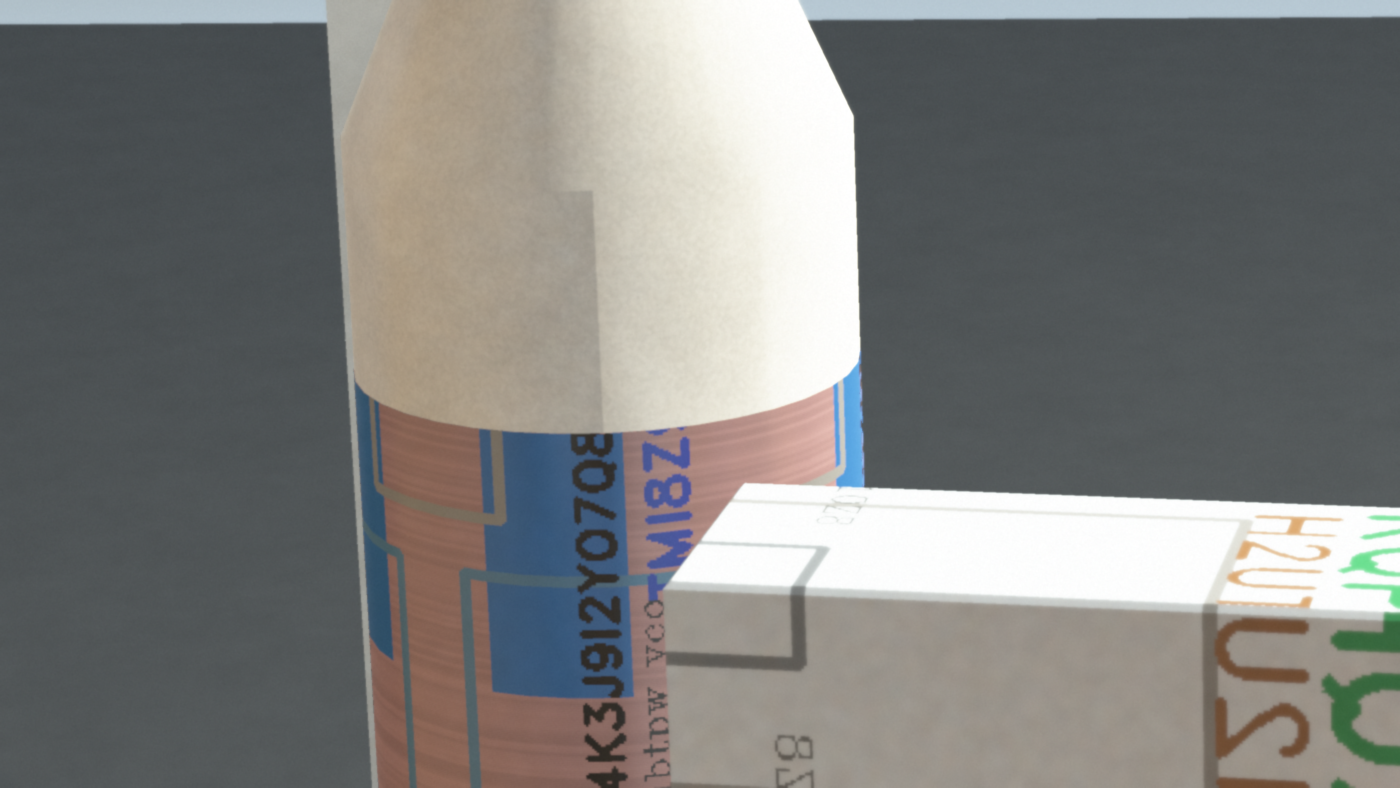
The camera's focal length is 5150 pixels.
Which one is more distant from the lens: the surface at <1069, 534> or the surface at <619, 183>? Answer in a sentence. In this photo, of the surface at <1069, 534> and the surface at <619, 183>, the more distant one is the surface at <619, 183>.
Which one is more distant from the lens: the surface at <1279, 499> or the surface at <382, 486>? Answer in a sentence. In this photo, of the surface at <1279, 499> and the surface at <382, 486>, the more distant one is the surface at <1279, 499>.
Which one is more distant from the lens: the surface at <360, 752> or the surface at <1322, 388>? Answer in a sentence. In this photo, of the surface at <360, 752> and the surface at <1322, 388>, the more distant one is the surface at <1322, 388>.
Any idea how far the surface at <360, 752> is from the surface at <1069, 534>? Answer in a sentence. The surface at <1069, 534> lies at a distance from the surface at <360, 752> of about 2.63 meters.
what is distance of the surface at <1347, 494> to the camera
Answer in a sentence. Measured from the camera, the surface at <1347, 494> is 3.62 meters away.
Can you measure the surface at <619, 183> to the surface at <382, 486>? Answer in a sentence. The distance separating the surface at <619, 183> and the surface at <382, 486> is roughly 0.07 meters.
